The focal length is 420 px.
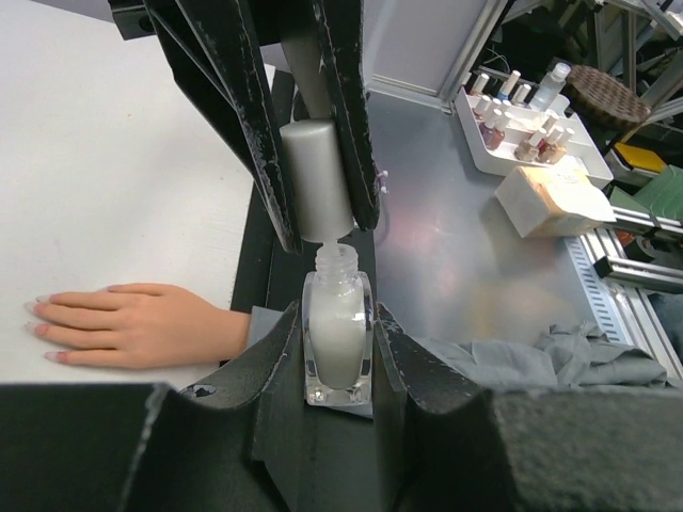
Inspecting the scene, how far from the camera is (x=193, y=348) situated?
0.380m

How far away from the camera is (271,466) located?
69mm

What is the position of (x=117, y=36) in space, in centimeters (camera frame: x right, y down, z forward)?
(-35.9, -35.9, 65.8)

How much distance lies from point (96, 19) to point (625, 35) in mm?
2395

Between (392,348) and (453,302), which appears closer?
(392,348)

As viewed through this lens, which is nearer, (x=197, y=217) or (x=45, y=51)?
(x=197, y=217)

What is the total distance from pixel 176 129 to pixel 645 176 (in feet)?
8.444

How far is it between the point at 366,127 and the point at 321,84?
1.6 centimetres

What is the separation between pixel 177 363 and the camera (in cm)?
38.2

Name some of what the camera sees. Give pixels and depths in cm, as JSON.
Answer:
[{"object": "pale block", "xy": [550, 202], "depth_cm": 59.1}, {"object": "crumpled grey cloth", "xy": [555, 357], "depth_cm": 45.5}, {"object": "nails", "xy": [32, 309], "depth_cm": 38.7}]

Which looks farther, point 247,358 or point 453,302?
point 453,302

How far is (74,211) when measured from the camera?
46.0 centimetres

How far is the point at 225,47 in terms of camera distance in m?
0.093

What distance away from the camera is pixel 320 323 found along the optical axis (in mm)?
113

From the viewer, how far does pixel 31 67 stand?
0.568 meters

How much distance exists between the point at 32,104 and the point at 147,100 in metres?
0.138

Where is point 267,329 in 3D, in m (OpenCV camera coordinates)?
(-0.071, 0.061, 0.386)

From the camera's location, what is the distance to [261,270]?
1.595 feet
